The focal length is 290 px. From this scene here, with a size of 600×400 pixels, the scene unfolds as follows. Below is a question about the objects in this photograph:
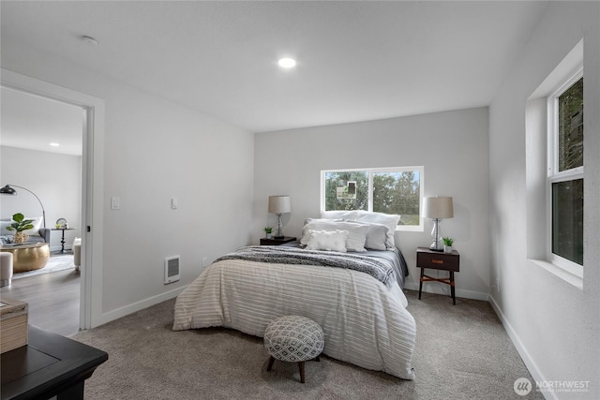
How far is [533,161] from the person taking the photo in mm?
2104

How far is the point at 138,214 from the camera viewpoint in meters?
3.11

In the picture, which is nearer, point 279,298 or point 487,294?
point 279,298

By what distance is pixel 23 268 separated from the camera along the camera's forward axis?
15.7ft

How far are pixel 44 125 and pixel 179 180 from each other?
2893mm

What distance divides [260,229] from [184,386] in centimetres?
314

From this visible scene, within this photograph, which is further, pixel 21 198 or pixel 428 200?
pixel 21 198

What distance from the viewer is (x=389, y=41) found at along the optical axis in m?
2.14

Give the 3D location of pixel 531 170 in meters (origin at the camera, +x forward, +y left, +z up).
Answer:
(2.11, -1.66, 0.22)

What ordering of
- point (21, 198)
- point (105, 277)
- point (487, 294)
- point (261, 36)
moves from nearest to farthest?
1. point (261, 36)
2. point (105, 277)
3. point (487, 294)
4. point (21, 198)

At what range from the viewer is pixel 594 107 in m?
1.30

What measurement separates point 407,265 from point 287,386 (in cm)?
254

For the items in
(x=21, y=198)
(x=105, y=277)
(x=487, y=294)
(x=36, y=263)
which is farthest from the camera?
(x=21, y=198)

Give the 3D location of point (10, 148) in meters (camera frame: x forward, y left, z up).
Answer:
(6.14, 6.06, 1.08)

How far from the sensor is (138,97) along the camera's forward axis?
3.09m

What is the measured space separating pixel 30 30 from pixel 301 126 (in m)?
3.17

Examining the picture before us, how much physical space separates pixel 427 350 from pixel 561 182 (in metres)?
1.54

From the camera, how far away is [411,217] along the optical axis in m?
4.02

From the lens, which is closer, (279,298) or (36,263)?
(279,298)

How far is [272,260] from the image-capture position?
2.60 meters

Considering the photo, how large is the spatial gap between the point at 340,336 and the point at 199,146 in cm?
291

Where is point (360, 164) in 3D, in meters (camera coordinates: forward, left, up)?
(4.25, -0.88, 0.52)

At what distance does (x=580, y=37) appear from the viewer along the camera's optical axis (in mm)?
1410
